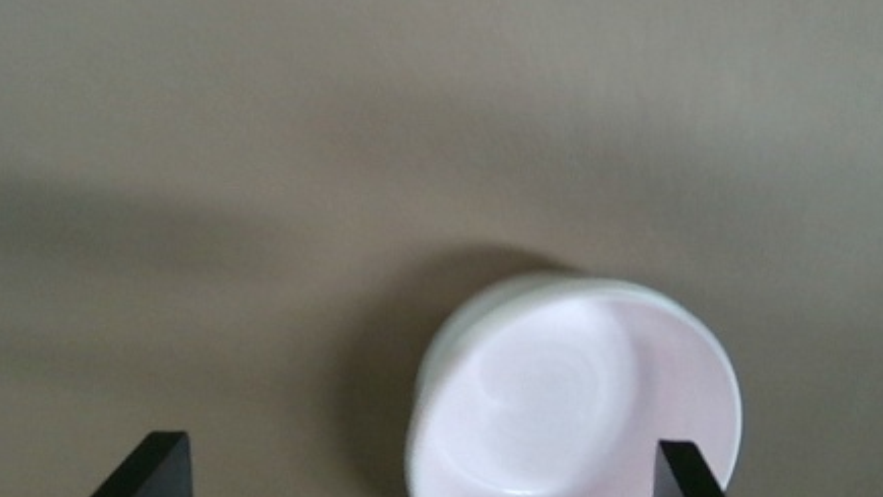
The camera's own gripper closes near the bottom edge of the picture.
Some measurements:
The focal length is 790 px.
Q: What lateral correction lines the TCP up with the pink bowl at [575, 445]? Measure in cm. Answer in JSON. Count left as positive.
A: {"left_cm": -4.8}
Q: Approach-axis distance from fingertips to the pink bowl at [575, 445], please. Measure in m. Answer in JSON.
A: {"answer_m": 0.123}
